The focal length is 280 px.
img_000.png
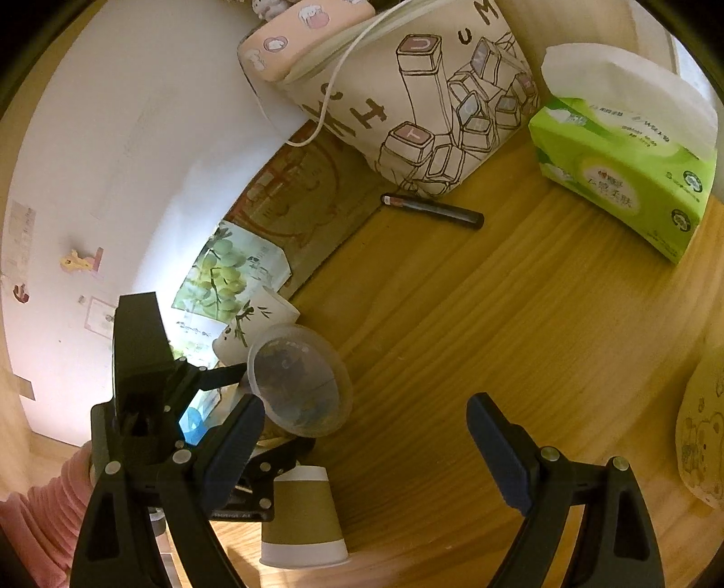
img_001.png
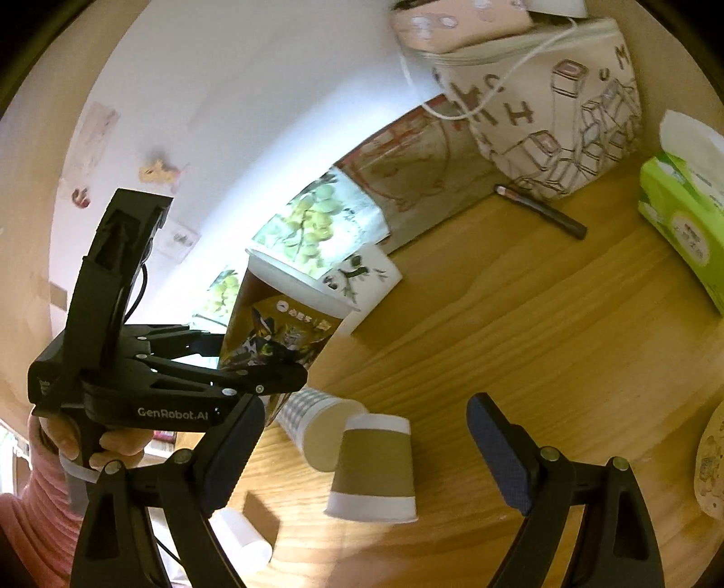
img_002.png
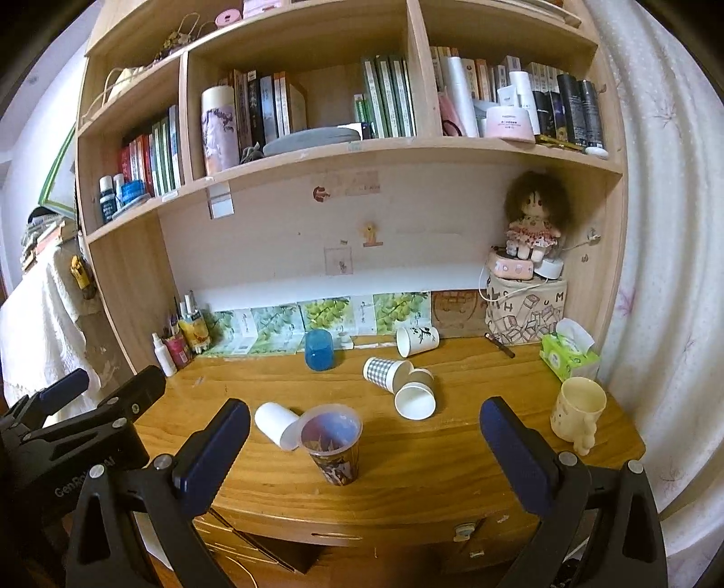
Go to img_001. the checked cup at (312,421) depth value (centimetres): 21
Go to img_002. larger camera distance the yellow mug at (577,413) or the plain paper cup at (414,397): plain paper cup
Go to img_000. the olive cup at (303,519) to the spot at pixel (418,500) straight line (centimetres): 8
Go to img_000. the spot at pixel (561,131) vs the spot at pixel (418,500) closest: spot at pixel (561,131)
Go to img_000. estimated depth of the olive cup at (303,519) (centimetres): 15
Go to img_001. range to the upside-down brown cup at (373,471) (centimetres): 17
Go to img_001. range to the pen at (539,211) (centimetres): 22
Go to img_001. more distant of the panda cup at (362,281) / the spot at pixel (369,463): panda cup at (362,281)
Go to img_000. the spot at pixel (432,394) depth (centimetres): 19
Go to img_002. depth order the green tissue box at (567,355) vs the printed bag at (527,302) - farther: printed bag
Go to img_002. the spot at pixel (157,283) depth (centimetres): 67
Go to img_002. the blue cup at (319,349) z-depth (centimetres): 63
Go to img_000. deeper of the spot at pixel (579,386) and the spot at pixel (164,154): spot at pixel (164,154)
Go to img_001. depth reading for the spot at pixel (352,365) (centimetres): 30
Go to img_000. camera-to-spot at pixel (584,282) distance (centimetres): 14
